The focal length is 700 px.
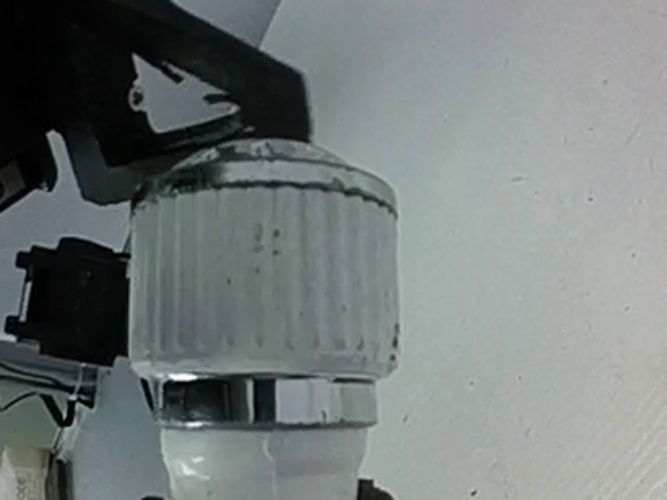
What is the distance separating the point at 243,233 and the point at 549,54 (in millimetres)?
276

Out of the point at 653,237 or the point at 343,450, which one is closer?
the point at 343,450

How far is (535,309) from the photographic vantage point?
0.980 ft

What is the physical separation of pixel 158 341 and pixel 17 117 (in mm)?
108

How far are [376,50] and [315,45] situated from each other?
0.089 meters

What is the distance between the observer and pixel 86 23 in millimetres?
142

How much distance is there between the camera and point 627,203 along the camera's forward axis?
0.268 m

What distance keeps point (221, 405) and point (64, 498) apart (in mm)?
860

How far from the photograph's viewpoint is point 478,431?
31.3 cm

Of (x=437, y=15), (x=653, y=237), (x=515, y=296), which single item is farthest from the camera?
(x=437, y=15)

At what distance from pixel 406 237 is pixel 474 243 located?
0.177 ft

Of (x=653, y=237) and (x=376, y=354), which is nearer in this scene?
(x=376, y=354)

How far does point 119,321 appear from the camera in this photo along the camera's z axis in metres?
0.476

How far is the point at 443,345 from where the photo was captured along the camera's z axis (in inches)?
13.58

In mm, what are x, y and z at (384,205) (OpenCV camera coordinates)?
(7, -6, 90)

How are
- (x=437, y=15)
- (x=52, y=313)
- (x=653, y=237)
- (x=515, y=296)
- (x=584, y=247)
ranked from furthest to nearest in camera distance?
(x=52, y=313) > (x=437, y=15) > (x=515, y=296) > (x=584, y=247) > (x=653, y=237)

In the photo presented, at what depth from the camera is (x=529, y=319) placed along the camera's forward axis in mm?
301

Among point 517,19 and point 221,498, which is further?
point 517,19

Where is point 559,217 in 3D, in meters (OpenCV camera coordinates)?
(0.099, -0.013, 0.297)

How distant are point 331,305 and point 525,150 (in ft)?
0.858

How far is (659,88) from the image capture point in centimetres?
26.0

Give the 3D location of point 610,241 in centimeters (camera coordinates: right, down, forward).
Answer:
(11.2, -0.1, 27.1)

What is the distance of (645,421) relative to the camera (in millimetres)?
241
